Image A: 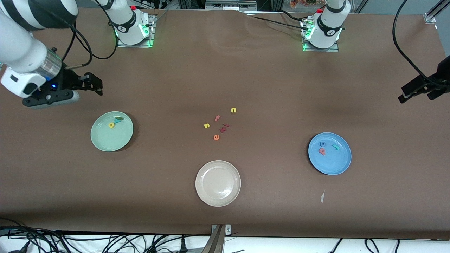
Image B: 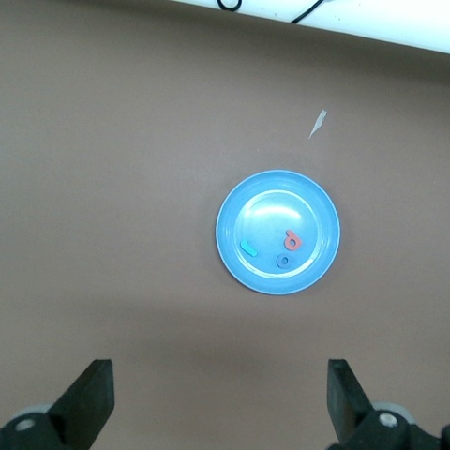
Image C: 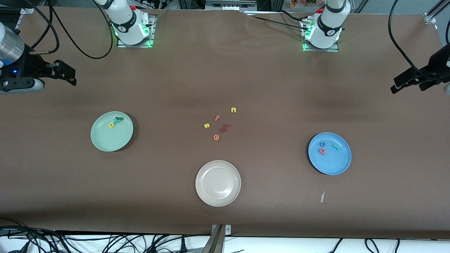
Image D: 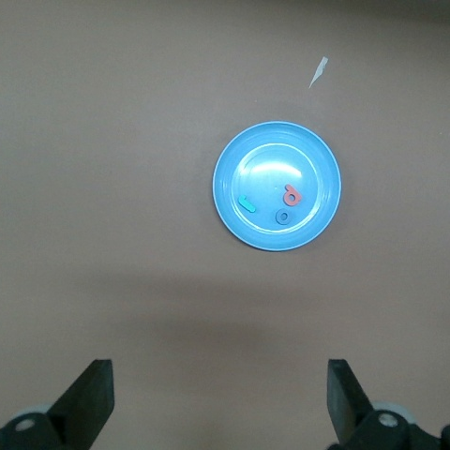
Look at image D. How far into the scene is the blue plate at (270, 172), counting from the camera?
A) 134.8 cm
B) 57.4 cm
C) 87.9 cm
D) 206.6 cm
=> B)
